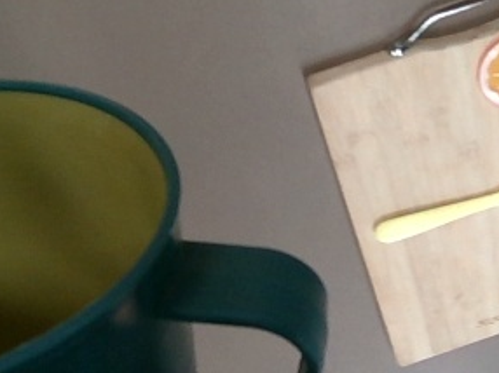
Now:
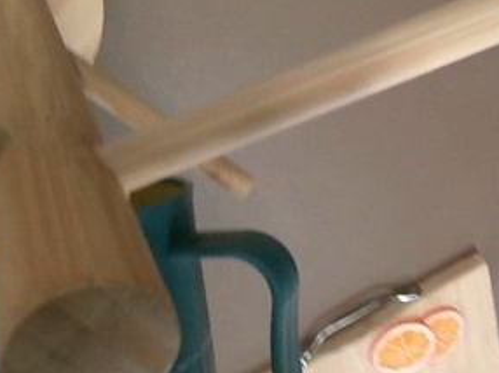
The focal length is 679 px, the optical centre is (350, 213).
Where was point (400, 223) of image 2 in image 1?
out of view
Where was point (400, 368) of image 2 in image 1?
out of view
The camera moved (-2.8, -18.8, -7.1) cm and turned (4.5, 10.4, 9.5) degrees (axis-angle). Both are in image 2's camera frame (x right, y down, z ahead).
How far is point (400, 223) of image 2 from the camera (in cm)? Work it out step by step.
Same point in image 1: out of view, so can't triangulate
Depth by eye ~ 52.2 cm
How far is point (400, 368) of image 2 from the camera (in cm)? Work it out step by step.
Same point in image 1: out of view, so can't triangulate
Depth by eye ~ 57.9 cm
